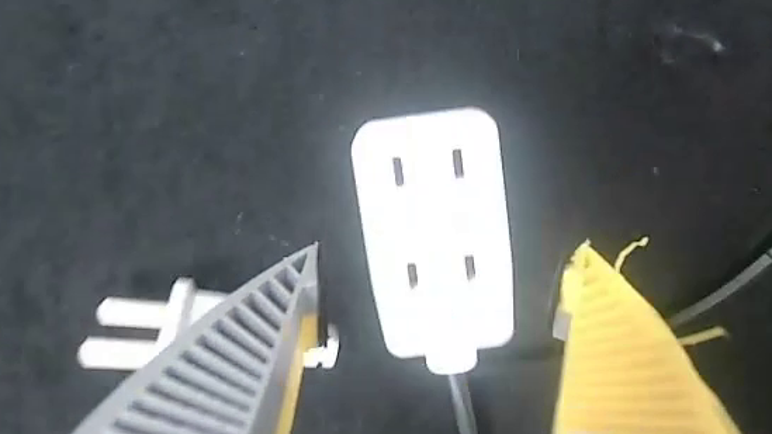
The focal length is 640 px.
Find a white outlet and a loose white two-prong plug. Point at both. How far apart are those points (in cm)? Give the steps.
White outlet: at (428, 233), depth ≈ 12.8 cm
Loose white two-prong plug: at (173, 316), depth ≈ 14.4 cm
Difference across the image ≈ 6.0 cm
Depth difference = 14.4 - 12.8 = 1.6 cm
Total distance = sqrt(difference across the image^2 + depth difference^2) = sqrt(6.0^2 + 1.6^2) = 6.2 cm
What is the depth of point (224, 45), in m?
0.142
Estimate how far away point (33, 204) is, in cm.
14.7
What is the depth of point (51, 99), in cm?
14.5
